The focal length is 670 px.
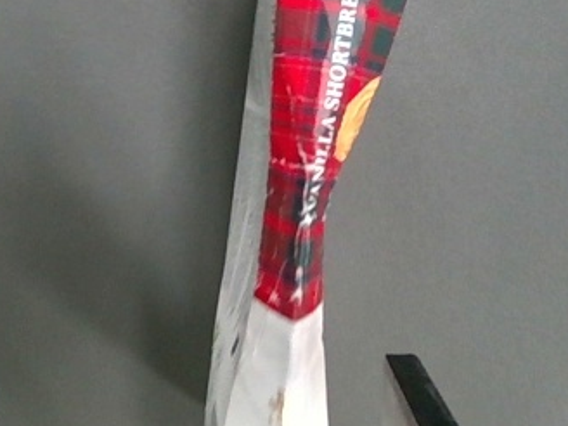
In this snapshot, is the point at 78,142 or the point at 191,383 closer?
the point at 78,142

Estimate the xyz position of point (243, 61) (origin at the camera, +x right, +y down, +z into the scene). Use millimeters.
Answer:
(-18, -65, 283)

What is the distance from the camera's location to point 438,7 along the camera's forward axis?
0.950 ft

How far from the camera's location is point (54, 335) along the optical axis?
0.299m

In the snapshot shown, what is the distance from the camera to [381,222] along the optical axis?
12.12 inches

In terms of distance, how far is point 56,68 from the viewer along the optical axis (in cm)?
27.3

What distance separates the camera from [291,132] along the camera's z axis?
178mm

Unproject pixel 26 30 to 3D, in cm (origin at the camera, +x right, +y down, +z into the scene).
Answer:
(-10.8, -7.6, 26.7)

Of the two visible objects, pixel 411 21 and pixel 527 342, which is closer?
pixel 411 21

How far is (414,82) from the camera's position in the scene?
29.5 cm

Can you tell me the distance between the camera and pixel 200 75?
0.282m

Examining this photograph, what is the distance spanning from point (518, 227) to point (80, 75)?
8.18 inches

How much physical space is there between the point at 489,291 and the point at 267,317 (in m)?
0.156

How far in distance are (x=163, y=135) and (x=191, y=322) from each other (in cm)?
8.6

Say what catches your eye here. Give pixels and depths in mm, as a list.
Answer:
- red cookie box (322,158): 180 mm

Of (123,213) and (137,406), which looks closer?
(123,213)

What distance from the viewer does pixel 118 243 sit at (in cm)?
29.3

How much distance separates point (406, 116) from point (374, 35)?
0.434ft
